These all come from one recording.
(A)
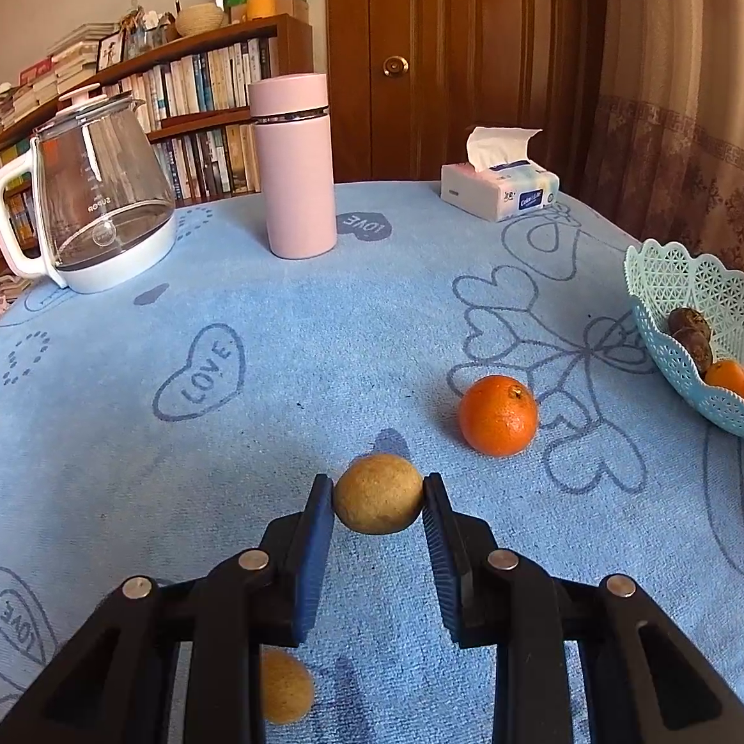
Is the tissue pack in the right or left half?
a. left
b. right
b. right

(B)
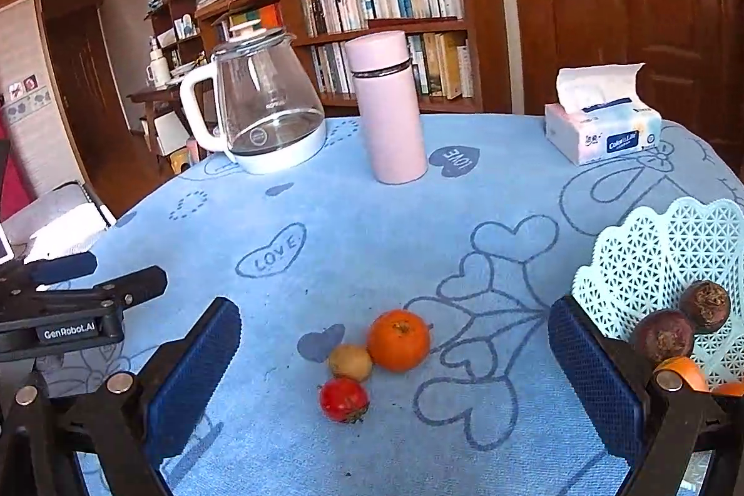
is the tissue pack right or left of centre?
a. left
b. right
b. right

